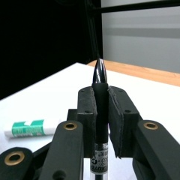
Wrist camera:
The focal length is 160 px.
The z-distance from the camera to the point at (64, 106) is 0.341 metres.
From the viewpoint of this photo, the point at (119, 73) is 0.425 metres away.
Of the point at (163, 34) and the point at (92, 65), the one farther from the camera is the point at (163, 34).
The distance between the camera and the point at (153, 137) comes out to 0.063 metres.
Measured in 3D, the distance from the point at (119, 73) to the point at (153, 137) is 0.371 metres.
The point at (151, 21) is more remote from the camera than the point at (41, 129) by 1.000 metres.
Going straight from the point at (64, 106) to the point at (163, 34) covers 1.194 metres.
